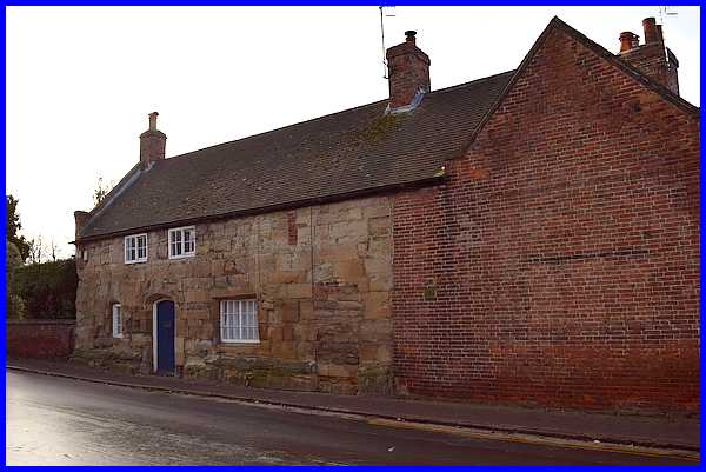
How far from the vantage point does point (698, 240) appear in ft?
36.2

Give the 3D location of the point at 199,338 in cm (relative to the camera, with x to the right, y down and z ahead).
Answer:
(-445, 297, 1847)

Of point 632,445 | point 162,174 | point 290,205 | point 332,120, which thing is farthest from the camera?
point 162,174

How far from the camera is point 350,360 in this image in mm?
14945

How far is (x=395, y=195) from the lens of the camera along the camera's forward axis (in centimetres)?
1459

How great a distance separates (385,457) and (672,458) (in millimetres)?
3835

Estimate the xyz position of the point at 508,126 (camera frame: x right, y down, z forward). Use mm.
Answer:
(3233, -2269, 13219)

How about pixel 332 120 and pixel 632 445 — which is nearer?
pixel 632 445

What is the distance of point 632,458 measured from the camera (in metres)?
8.45

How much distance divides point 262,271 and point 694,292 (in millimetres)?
10184

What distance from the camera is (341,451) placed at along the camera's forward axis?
28.8 feet

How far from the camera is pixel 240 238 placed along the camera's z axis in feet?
57.8

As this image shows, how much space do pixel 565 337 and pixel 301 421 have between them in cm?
522

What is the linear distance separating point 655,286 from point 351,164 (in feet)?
27.2

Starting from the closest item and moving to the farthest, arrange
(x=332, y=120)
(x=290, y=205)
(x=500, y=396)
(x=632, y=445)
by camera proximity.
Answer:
(x=632, y=445) < (x=500, y=396) < (x=290, y=205) < (x=332, y=120)

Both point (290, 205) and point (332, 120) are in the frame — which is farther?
point (332, 120)

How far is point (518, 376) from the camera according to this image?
496 inches

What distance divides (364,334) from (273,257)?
3510mm

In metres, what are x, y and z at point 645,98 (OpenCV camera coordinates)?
(5.42, -2.55, 11.82)

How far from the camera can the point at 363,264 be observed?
14930 millimetres

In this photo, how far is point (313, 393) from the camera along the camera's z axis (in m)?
15.2

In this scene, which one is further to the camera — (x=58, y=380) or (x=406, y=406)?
(x=58, y=380)

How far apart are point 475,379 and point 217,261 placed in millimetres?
8435
